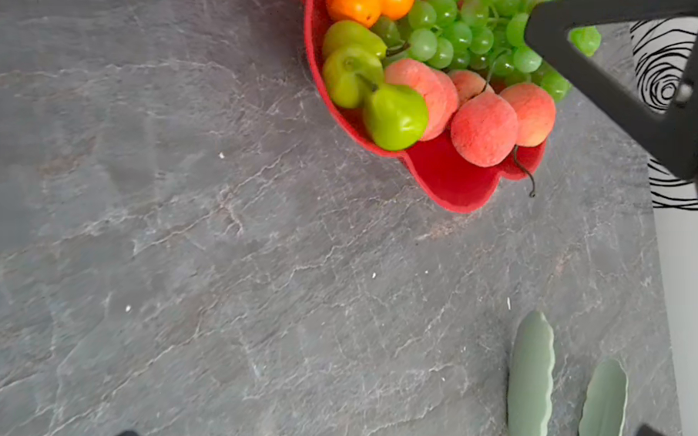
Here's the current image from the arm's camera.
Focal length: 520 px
closer one? the surface at (618,294) / the surface at (121,70)
Reply in plain English.
=> Between the surface at (618,294) and the surface at (121,70), the one more in the foreground is the surface at (121,70).
How far apart, point to point, are the surface at (498,67) and the surface at (557,213) (mm)? A rough figure will do. Reply in plain English.
=> Measured point to point, the surface at (498,67) and the surface at (557,213) are 175 mm apart.
Find out if the surface at (498,67) is farther than 200 mm from the camera
=> yes
Looking at this photo, is the surface at (149,218) farther from the camera than the surface at (592,414)?
=> no
